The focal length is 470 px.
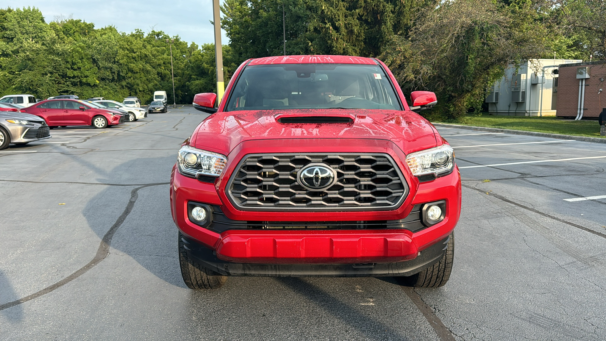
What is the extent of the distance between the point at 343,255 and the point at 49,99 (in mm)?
26861

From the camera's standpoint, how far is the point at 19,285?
12.2 ft

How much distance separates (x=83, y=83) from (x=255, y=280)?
62740 millimetres

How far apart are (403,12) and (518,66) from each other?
12.4 m

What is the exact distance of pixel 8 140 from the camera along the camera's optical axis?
43.3 feet

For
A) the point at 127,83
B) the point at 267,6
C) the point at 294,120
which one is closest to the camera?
the point at 294,120

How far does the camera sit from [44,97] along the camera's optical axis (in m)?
54.2

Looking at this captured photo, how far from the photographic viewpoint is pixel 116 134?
1969cm

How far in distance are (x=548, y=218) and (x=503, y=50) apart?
66.3 ft

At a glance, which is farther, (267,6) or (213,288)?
(267,6)

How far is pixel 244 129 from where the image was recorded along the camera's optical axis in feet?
10.6

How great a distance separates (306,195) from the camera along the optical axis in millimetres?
2863

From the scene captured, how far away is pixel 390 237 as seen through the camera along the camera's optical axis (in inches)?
112

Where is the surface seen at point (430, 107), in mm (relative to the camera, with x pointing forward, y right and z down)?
(5027, 1360, -669)

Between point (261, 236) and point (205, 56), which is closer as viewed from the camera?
point (261, 236)

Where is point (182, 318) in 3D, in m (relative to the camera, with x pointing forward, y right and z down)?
(3.14, -0.80, 0.99)

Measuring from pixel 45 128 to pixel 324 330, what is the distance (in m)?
13.8

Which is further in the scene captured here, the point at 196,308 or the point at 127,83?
the point at 127,83

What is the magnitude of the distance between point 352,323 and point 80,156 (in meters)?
10.8

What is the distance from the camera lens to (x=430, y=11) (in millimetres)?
29734

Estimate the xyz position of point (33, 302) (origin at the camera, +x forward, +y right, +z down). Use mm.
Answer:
(3414, -1950, 954)

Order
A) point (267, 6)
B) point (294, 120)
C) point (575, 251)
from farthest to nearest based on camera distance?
point (267, 6) → point (575, 251) → point (294, 120)

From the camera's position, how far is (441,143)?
3.21 meters
